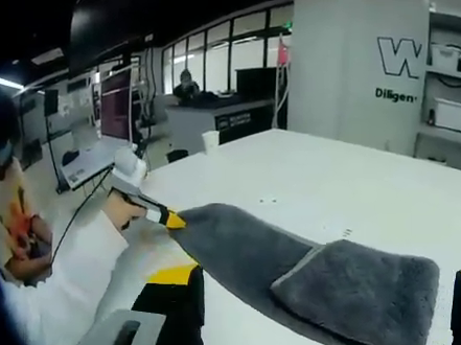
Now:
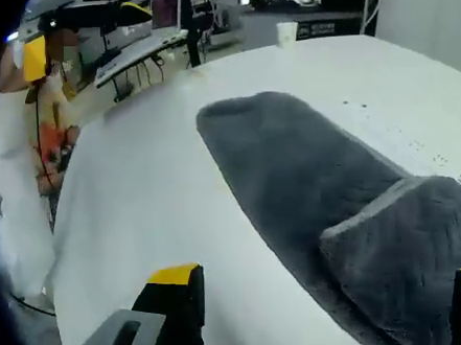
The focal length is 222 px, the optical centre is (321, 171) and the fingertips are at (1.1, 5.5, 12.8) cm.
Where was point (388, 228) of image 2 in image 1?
[308, 275]
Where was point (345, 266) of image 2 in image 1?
[289, 298]
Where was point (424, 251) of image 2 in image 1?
[332, 282]
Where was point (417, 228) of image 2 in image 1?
[324, 272]
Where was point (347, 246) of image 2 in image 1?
[287, 288]
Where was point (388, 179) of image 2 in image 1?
[304, 249]
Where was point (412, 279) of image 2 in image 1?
[329, 297]
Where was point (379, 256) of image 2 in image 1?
[308, 289]
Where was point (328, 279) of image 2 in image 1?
[283, 308]
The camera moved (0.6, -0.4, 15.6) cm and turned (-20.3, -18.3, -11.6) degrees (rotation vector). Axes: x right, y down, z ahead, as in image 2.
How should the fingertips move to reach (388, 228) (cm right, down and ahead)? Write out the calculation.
Same point in image 1: (308, 275)
Lens distortion: too large to triangulate
Depth ≈ 17.5 cm
Right of the camera ≈ 5.6 cm
Down from the camera ≈ 4.8 cm
From the fingertips = (right, down, depth) - fingertips = (5.6, 4.8, 17.5) - (1.1, 5.5, 12.8) = (4.5, -0.7, 4.7) cm
Between the fingers? no
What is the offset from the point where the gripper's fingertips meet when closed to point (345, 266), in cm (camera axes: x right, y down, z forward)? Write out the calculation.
Same point in image 1: (289, 298)
Lens distortion: too large to triangulate
Depth ≈ 15.1 cm
Right of the camera ≈ 1.8 cm
Down from the camera ≈ 6.9 cm
From the fingertips = (right, down, depth) - fingertips = (1.8, 6.9, 15.1) - (1.1, 5.5, 12.8) = (0.7, 1.4, 2.3) cm
Between the fingers? no
